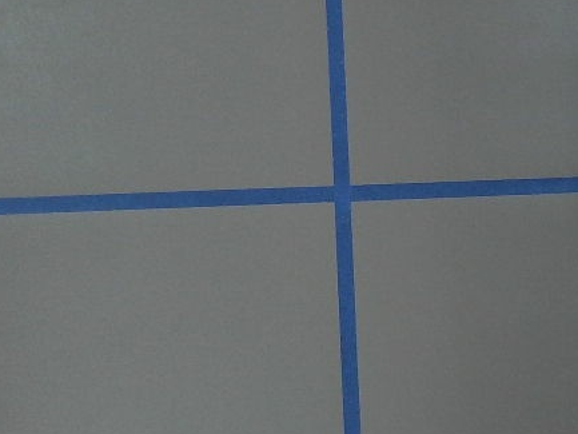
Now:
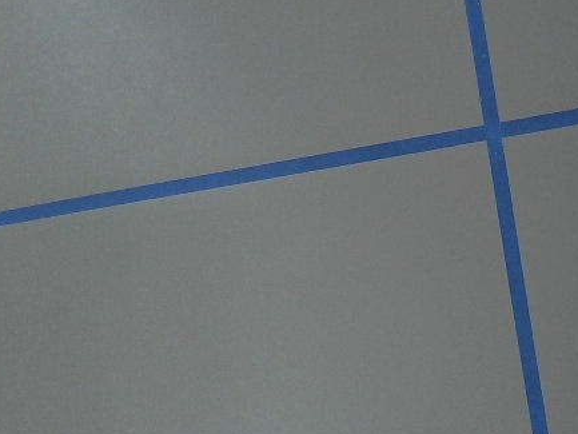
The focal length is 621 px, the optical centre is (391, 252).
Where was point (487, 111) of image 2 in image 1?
[339, 173]
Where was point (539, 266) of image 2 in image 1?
[374, 338]
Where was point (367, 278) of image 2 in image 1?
[190, 332]
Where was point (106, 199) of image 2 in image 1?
out of view
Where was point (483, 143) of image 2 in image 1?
[331, 204]
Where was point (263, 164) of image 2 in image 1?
[90, 195]
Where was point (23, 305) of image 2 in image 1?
out of view
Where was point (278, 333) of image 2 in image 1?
[80, 383]
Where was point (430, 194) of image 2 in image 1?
[269, 250]
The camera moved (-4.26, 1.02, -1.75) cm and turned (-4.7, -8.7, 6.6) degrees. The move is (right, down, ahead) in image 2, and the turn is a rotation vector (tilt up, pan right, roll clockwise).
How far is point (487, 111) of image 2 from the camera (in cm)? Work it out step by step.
Same point in image 1: (339, 173)
Lens distortion: small
Corrected for the turn = (339, 173) rotated by (4.7, 8.7, -6.6) degrees = (421, 122)
Parallax in x = 421 - 487 = -66 px
Pixels from centre = 421 - 391 = 30 px
Depth = (focal length * move right - pixels from centre * move ahead) / parallax = (621 * (-4.26) - 30 * (-1.75)) / (-66) = (-2645.46 - (-52.5)) / (-66) = -2592.96 / (-66) = 39.3 cm
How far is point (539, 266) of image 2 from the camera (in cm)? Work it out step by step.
Same point in image 1: (374, 338)
Lens distortion: small
Corrected for the turn = (374, 338) rotated by (4.7, 8.7, -6.6) degrees = (475, 283)
Parallax in x = 475 - 539 = -64 px
Pixels from centre = 475 - 391 = 84 px
Depth = (focal length * move right - pixels from centre * move ahead) / parallax = (621 * (-4.26) - 84 * (-1.75)) / (-64) = (-2645.46 - (-147)) / (-64) = -2498.46 / (-64) = 39.0 cm
